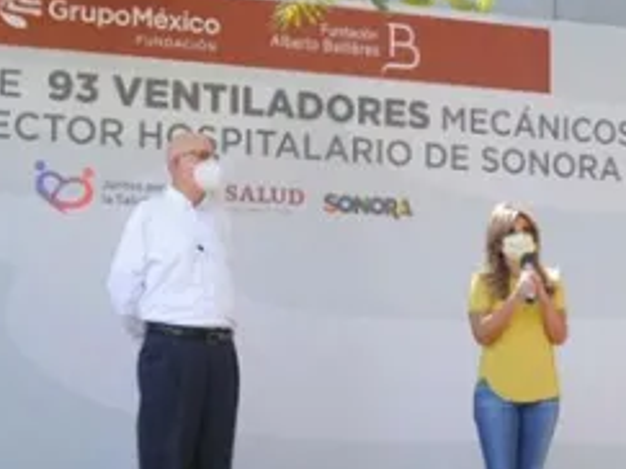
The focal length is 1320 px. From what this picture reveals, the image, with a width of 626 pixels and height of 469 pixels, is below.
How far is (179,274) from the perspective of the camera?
537 centimetres

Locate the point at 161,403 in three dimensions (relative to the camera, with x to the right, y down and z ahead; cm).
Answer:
(-62, 68, 530)

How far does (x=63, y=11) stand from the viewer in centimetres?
670

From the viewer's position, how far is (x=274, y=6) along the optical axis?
23.3 feet

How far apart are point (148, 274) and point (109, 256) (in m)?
1.25

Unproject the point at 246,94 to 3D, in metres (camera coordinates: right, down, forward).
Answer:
(-0.36, -0.73, 6.99)

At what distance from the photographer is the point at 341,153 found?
23.4 ft

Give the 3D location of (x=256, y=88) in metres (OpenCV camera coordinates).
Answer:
(-0.30, -0.76, 7.02)

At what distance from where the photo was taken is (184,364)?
530cm

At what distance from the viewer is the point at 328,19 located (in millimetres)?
7154

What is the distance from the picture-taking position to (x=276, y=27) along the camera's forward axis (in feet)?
23.2

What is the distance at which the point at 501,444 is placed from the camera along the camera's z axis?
18.7 feet

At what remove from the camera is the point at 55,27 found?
6681mm
